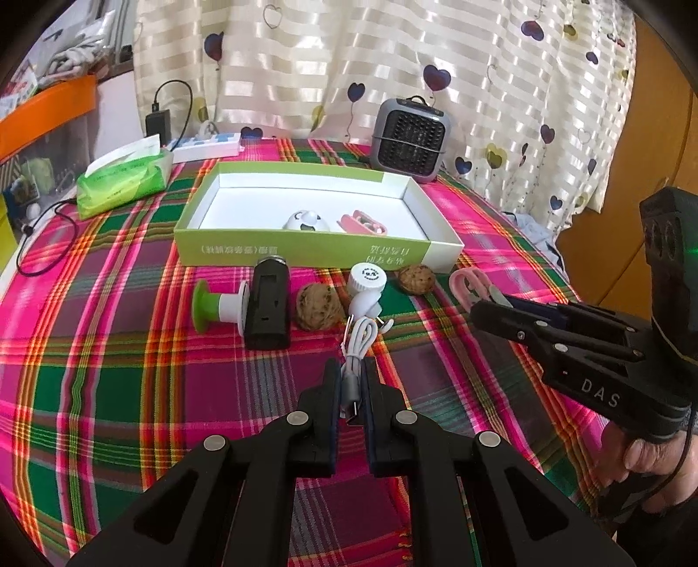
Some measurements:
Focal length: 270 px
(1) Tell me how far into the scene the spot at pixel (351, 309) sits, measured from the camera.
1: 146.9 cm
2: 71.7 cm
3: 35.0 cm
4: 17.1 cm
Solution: 4
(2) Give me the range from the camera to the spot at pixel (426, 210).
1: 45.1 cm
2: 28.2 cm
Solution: 2
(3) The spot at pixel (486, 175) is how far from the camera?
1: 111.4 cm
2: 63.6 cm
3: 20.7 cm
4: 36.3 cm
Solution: 2
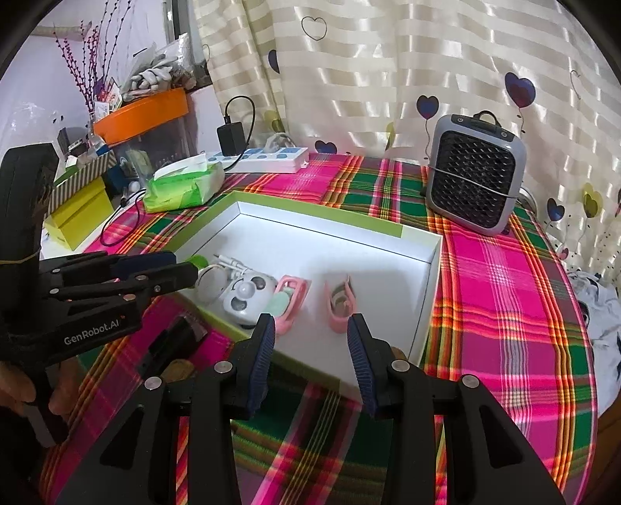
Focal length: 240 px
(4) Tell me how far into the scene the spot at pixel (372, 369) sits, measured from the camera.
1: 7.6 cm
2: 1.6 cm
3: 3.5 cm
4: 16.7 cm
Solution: 1
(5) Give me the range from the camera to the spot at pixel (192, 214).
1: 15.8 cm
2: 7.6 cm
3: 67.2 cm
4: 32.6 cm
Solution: 4
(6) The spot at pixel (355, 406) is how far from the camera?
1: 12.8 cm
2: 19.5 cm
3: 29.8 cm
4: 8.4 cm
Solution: 1
